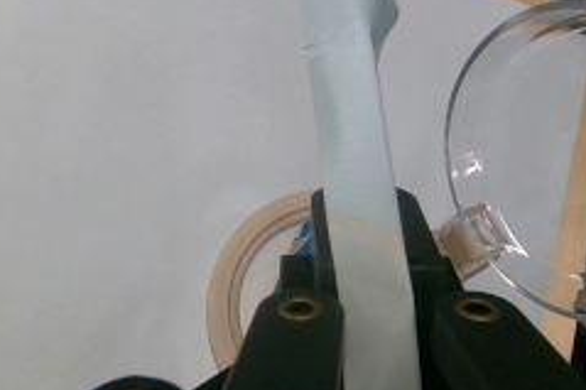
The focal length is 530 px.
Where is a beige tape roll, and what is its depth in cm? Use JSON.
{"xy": [283, 214], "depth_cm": 17.4}
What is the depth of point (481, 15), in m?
0.339
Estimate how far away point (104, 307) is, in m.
0.247
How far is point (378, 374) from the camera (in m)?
0.082
